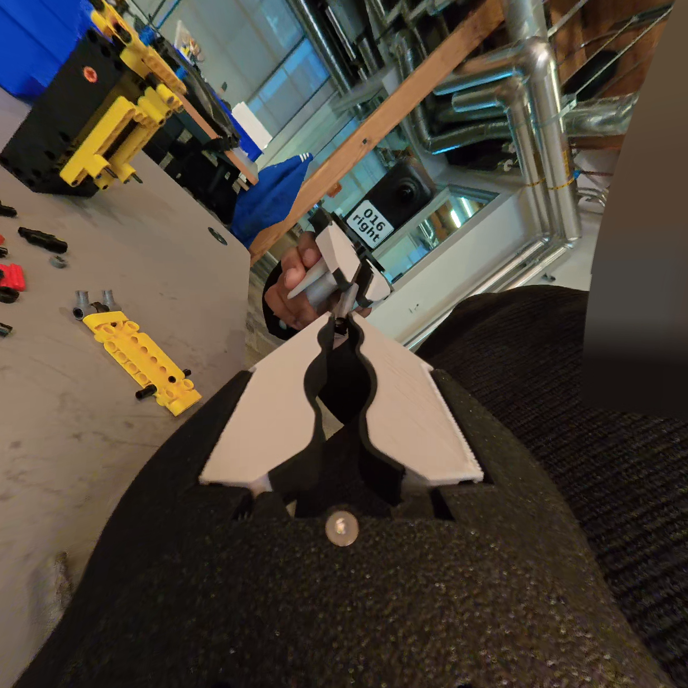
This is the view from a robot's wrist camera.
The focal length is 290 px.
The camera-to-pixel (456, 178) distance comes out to 3.6 m.
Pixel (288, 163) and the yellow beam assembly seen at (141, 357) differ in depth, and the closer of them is the yellow beam assembly seen at (141, 357).
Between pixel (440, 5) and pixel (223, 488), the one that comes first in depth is pixel (223, 488).
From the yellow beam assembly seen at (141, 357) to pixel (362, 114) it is 6.1 m.
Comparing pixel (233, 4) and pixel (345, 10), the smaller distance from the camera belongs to pixel (345, 10).
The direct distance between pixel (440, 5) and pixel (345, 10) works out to 2.4 m.
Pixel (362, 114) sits 4.9 m from the camera.
